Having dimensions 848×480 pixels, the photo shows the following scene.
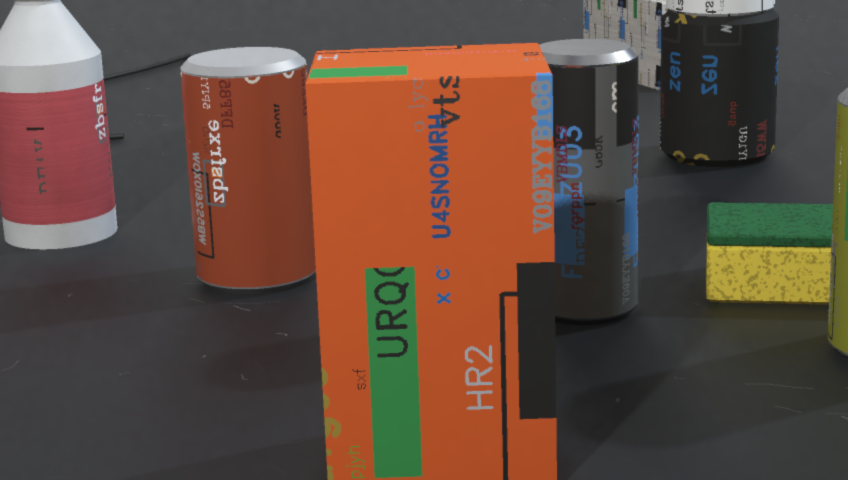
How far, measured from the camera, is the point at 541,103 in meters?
0.57

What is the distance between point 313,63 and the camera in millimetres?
601

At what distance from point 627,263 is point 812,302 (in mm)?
100

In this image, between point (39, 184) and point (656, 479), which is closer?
point (656, 479)

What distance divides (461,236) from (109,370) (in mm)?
240

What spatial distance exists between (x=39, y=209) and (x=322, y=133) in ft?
1.35

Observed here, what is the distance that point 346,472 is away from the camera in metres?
0.61

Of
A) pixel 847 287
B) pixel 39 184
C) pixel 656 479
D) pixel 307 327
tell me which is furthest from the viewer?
pixel 39 184

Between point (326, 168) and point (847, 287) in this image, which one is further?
point (847, 287)

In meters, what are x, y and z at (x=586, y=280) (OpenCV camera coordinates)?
(0.079, 0.020, 0.778)

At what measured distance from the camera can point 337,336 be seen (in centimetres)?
59.6

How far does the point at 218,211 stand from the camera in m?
0.84

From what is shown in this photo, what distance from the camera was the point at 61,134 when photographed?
36.53 inches

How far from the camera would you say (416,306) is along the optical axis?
23.34 inches

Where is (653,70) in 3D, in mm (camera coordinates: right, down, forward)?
(189, -139, 1321)

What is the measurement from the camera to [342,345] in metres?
0.60

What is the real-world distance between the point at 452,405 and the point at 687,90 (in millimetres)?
514

